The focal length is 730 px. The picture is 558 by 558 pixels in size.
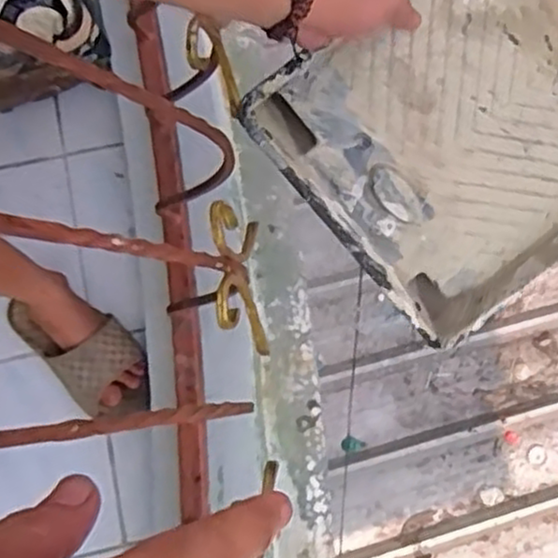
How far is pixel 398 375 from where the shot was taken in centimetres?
205.8

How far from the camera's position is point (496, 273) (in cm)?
63.3

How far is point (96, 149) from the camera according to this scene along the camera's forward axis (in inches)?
47.92

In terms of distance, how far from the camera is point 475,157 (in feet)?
1.99

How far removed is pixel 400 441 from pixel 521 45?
1.59m

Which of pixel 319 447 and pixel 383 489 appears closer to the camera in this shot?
pixel 319 447

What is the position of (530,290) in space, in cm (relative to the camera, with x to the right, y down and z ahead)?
(74.7, 3.4, 206.7)

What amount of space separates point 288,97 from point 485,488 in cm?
165.9

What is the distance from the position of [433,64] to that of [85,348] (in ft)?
2.32

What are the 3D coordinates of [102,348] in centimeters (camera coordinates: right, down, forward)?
(-24.7, 9.9, 110.3)

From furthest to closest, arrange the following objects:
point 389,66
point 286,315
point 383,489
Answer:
point 383,489
point 286,315
point 389,66

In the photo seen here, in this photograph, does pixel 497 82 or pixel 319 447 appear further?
pixel 319 447

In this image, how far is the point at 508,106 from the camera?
0.59 metres

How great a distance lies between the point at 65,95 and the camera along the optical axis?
1.23m

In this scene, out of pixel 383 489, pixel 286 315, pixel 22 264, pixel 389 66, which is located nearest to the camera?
pixel 389 66

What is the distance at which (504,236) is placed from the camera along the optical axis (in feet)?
2.07

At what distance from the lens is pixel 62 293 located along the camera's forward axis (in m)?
1.06

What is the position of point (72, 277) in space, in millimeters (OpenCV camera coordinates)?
(-297, -4, 1136)

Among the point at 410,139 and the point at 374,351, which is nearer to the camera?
the point at 410,139

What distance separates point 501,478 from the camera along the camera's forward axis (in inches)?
77.40

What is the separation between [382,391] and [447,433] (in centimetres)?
21.8

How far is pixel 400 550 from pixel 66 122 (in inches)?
55.48

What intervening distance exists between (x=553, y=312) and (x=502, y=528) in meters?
0.64
